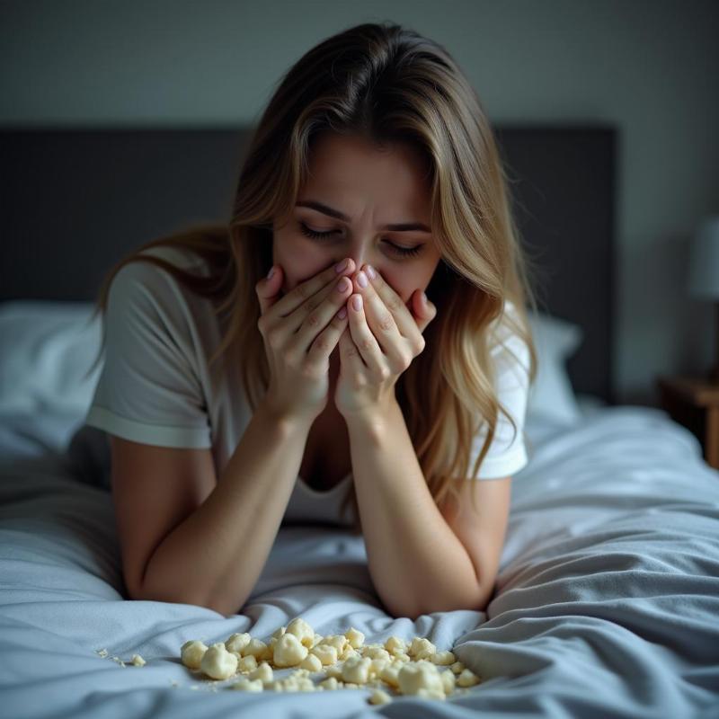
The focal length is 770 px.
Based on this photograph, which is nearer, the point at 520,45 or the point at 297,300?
the point at 297,300

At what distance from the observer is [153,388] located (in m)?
1.14

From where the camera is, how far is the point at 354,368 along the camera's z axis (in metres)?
1.08

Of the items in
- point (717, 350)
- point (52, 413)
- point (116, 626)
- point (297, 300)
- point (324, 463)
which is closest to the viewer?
point (116, 626)

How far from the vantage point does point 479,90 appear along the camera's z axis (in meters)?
3.02

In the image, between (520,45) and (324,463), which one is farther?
(520,45)

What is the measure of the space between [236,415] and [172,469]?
6.4 inches

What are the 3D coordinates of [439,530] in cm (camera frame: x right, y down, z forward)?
(11, 24, 110)

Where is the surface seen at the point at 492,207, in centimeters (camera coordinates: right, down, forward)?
(19, -22, 111)

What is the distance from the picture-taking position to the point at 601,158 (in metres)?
2.92

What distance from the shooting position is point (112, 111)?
310 cm

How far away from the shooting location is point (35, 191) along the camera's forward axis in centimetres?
302

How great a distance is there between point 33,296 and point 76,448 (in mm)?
1649

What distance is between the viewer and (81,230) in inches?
119

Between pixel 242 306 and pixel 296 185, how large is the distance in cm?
25

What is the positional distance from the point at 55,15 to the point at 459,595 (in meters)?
2.92

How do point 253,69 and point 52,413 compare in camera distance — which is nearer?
point 52,413

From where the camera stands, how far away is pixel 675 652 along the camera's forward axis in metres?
0.79

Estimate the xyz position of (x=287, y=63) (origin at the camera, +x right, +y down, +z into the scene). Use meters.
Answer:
(-0.29, -1.18, 3.06)

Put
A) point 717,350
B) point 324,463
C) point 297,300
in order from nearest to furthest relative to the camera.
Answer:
point 297,300
point 324,463
point 717,350

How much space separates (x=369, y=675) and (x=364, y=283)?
49cm

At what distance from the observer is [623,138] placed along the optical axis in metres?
3.04

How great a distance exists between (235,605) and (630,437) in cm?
116
